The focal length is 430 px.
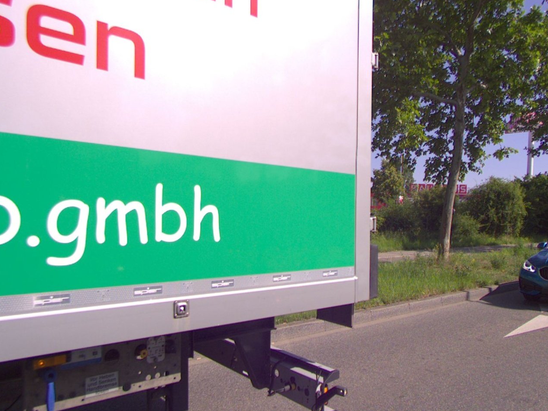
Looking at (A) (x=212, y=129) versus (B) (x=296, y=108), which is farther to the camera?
(B) (x=296, y=108)

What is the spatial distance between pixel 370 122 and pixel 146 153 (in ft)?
4.50

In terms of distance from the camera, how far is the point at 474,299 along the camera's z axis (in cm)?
825

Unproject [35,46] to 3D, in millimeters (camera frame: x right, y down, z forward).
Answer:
(-759, -486, 1394)

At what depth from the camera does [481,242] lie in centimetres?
2493

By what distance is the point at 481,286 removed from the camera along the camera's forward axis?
8911 mm

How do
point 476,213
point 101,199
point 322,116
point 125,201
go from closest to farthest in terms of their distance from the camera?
point 101,199 < point 125,201 < point 322,116 < point 476,213

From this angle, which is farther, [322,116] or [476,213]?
[476,213]

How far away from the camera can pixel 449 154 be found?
13.8 meters

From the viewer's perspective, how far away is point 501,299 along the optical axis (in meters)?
8.12

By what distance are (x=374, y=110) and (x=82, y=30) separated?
1.57 metres

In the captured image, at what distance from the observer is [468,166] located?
1369 centimetres

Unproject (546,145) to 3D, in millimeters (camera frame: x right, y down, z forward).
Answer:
(13715, -2894, 21709)

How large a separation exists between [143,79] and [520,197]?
1178 inches

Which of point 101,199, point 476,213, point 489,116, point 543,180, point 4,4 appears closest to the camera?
point 4,4

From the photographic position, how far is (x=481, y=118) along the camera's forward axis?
494 inches

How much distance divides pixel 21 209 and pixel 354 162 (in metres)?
1.57

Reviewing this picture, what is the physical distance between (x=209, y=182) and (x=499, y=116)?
14.1 meters

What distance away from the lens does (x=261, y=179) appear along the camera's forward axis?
1.94m

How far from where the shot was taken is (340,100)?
213cm

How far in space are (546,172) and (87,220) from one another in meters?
41.9

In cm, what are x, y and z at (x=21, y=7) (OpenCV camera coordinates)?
(-69, -52, 120)
